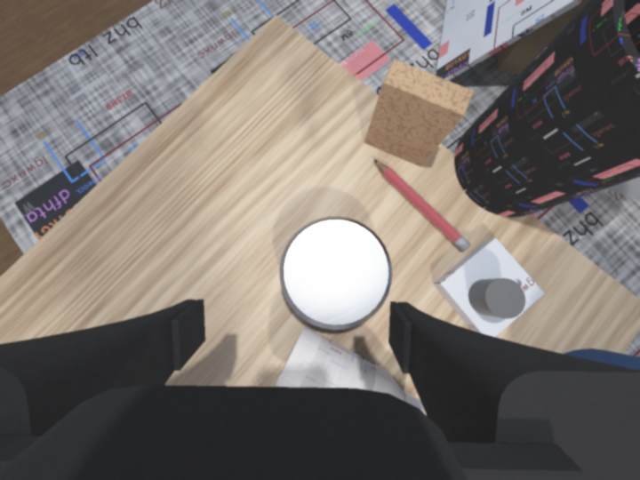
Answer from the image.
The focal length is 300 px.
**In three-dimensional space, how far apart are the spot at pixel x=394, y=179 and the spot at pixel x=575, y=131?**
About 5 inches

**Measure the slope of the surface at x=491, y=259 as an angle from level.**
About 0°

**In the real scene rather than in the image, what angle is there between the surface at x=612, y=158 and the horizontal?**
About 90°

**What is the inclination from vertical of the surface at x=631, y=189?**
About 0°

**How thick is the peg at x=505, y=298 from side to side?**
About 1 inch

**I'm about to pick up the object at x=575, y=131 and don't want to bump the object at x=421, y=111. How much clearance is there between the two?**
About 1 inch

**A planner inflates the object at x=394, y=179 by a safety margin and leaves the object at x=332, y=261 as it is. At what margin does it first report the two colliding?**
About 2 inches

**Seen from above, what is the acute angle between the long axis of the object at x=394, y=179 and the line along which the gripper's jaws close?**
About 45°

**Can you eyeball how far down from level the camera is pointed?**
About 81°

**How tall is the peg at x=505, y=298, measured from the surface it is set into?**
About 1 inch

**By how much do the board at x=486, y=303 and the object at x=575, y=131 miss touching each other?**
About 1 inch

